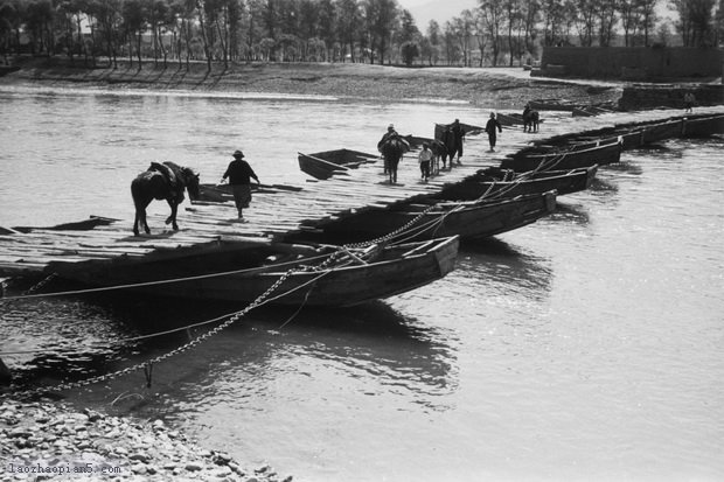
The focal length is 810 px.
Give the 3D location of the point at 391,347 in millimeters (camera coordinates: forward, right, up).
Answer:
(13133, 485, -1732)

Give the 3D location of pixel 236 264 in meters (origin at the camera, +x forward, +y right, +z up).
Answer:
(15.12, -2.35, -0.44)

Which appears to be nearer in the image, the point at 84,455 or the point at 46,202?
the point at 84,455

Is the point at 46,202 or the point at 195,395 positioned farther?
the point at 46,202

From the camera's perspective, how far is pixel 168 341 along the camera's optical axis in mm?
13203

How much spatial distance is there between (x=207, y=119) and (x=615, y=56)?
1659 inches

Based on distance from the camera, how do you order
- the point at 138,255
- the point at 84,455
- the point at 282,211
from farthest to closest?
the point at 282,211, the point at 138,255, the point at 84,455

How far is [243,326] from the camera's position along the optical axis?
14.0m

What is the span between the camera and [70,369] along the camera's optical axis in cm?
1186

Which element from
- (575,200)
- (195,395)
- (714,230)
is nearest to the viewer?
(195,395)

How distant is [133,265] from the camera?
47.0 feet

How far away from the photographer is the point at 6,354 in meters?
11.3

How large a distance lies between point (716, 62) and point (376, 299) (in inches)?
2609

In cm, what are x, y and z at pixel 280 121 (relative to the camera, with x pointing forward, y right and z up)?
(5612, -565, 829)

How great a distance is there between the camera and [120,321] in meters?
14.1

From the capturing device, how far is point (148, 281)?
581 inches

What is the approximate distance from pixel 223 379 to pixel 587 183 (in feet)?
49.9

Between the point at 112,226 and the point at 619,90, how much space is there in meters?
61.6

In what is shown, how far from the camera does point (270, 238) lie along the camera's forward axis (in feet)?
48.2

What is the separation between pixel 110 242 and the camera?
14.2 m

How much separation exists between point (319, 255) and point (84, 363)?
15.2ft

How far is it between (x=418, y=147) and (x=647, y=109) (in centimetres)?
3619

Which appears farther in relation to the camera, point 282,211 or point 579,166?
point 579,166
